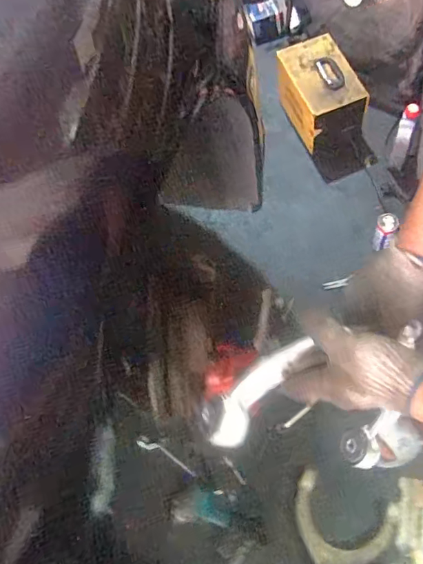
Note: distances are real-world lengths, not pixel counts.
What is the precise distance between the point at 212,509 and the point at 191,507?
0.059m

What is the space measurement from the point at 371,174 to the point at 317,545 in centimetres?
122.9

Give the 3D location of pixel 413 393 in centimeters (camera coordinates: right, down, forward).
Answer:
(18.4, 10.1, 39.9)

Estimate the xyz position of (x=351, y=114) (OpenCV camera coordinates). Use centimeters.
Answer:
(52.5, -61.7, 171.0)

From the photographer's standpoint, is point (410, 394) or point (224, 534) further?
point (224, 534)

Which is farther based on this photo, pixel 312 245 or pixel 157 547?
pixel 312 245

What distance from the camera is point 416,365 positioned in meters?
0.403

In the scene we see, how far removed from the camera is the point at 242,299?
3.891 ft

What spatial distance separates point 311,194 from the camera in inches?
68.00

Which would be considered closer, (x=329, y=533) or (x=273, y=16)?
(x=329, y=533)

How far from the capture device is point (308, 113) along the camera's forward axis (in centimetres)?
159.6

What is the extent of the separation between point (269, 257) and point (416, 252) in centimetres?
118.4

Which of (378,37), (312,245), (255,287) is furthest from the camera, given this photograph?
(378,37)

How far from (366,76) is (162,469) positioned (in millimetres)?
1626

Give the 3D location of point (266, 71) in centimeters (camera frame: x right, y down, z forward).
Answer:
(23.8, -83.8, 193.0)

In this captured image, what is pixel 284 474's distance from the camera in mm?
1330

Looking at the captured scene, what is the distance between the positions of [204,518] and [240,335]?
52.3 cm

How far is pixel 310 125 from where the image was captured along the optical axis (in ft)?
5.312

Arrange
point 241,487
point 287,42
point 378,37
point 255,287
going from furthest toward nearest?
point 287,42 > point 378,37 > point 241,487 > point 255,287

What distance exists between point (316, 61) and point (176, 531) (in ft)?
5.053

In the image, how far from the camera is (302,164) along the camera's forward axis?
1.762 m

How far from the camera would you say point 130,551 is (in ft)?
4.175

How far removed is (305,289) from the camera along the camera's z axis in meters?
1.542
